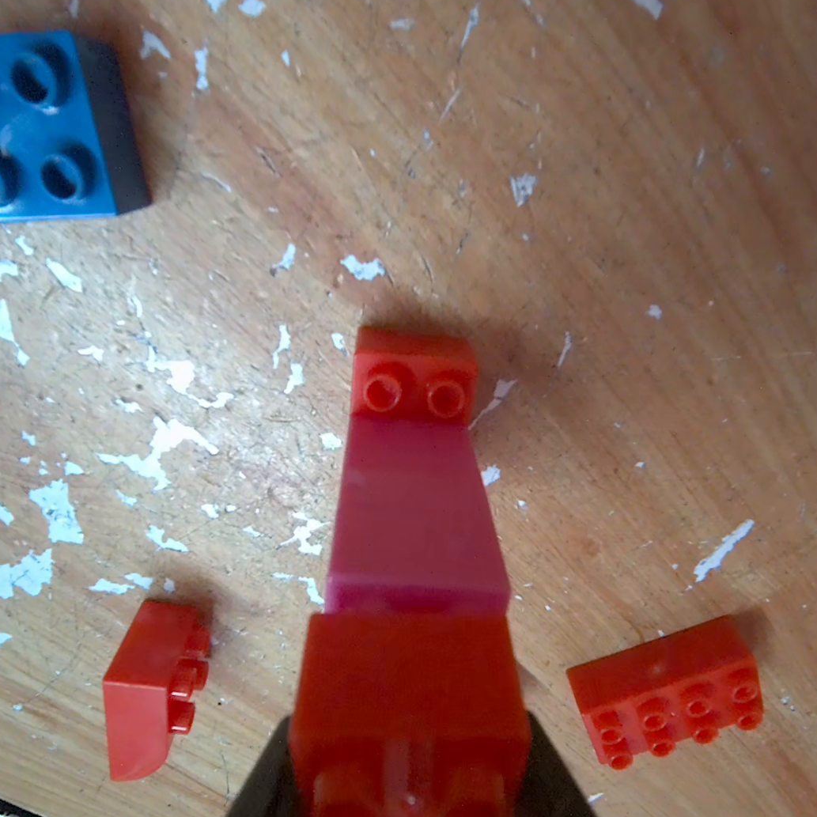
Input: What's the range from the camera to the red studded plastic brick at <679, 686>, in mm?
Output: about 191 mm
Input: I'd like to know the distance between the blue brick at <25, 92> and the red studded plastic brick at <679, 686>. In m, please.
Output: about 0.242 m
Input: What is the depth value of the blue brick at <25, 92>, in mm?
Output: about 104 mm
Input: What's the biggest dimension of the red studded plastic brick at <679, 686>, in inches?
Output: about 2.5 in
